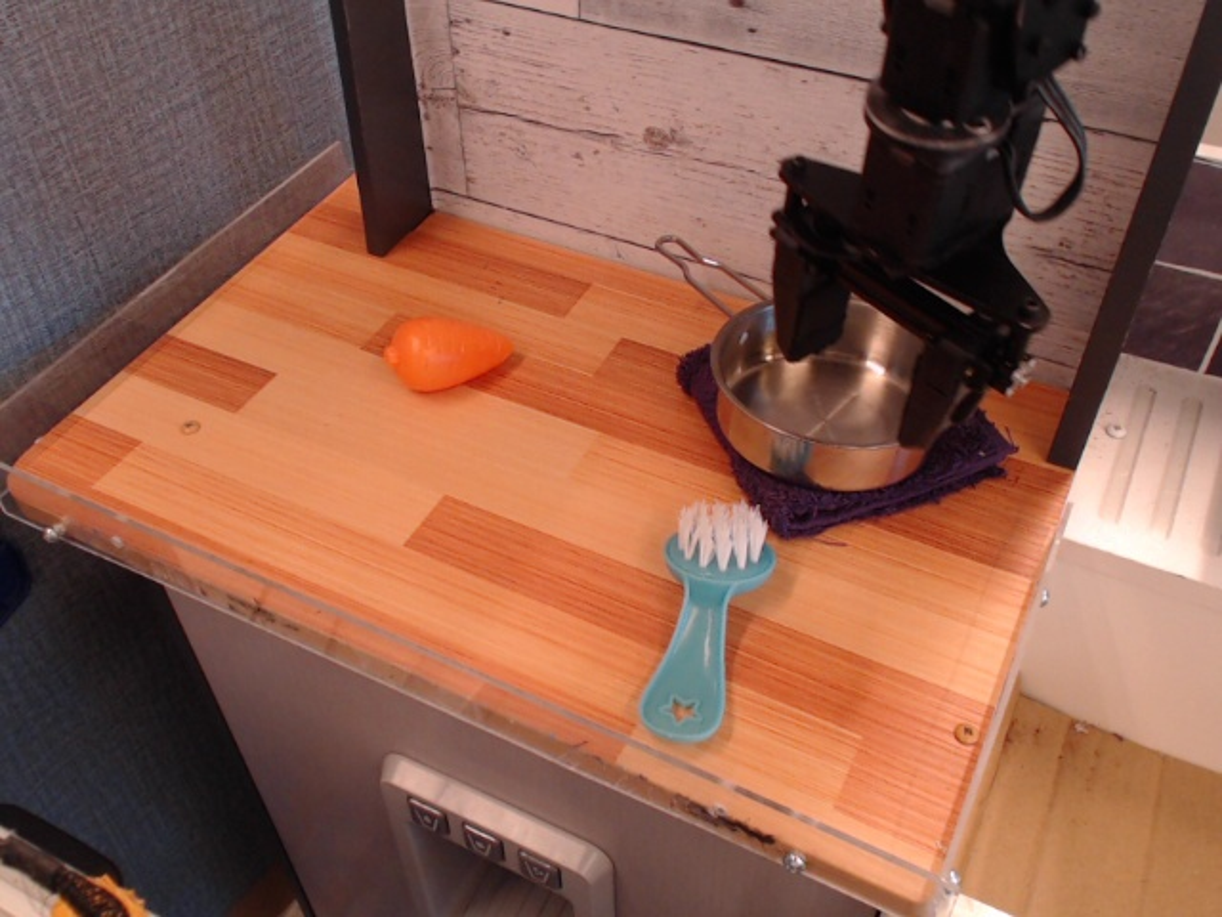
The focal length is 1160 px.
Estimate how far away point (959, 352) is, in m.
0.345
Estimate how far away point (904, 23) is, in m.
0.306
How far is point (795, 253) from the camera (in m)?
0.382
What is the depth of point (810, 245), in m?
0.382
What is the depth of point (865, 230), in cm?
35.5
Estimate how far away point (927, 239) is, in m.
0.339
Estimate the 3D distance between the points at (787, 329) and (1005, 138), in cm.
10.1
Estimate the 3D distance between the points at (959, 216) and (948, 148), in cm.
3.5
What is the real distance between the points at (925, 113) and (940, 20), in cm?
2.6
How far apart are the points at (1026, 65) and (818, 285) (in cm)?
11.1
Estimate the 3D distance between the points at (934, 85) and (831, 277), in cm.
9.7
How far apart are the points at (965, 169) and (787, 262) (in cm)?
7.4
